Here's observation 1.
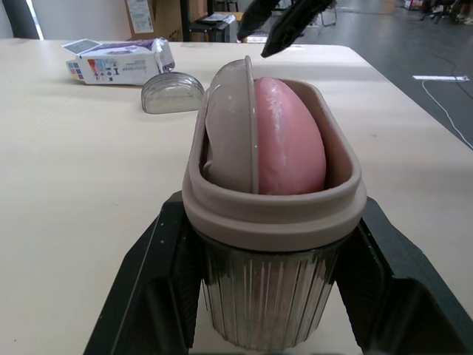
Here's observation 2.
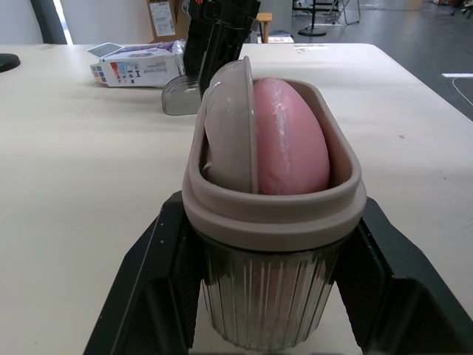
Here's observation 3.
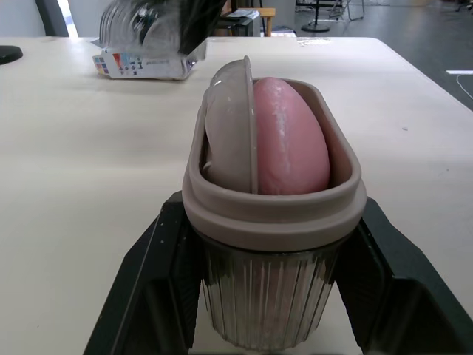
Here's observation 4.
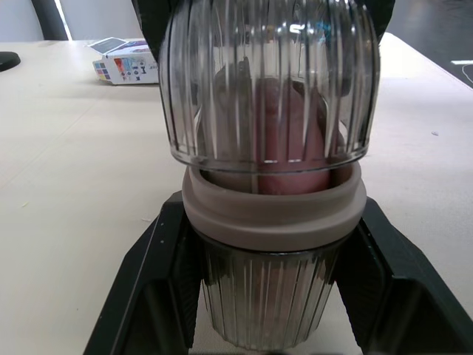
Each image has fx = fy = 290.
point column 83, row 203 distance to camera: 185 millimetres
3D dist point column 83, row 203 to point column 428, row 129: 269 millimetres
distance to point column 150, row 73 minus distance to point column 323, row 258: 267 millimetres
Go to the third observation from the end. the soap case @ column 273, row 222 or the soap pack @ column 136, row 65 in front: the soap case
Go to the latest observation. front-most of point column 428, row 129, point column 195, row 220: point column 195, row 220
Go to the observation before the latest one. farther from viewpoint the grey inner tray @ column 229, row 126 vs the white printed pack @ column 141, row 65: the white printed pack
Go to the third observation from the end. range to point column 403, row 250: 61 millimetres
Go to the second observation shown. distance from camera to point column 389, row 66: 408 millimetres
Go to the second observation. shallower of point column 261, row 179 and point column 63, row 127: point column 261, row 179
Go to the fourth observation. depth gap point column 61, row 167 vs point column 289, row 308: 141 millimetres
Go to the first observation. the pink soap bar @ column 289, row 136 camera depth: 65 millimetres
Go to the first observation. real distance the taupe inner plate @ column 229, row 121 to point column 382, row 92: 352 millimetres
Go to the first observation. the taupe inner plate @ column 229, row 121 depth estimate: 65 millimetres
